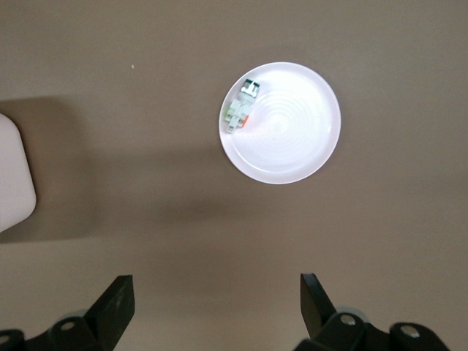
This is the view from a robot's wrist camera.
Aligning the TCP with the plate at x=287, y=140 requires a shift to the right.
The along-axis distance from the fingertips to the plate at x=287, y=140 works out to 11.7 in.
